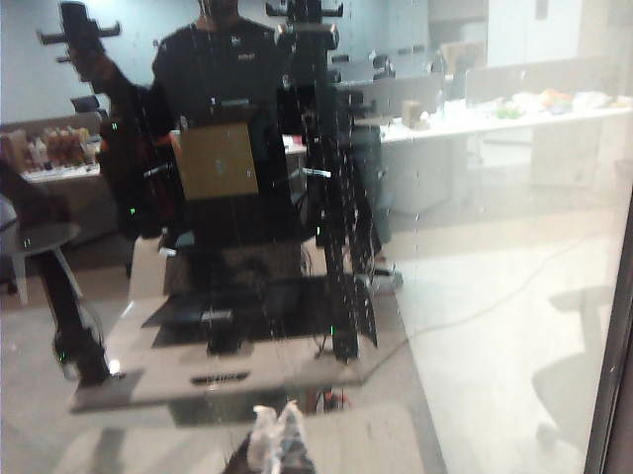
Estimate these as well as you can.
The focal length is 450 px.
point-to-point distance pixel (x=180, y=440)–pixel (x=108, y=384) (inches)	10.9
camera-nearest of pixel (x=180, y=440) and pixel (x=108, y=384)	pixel (x=180, y=440)
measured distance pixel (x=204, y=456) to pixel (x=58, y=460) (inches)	12.3
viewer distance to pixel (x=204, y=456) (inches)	35.8
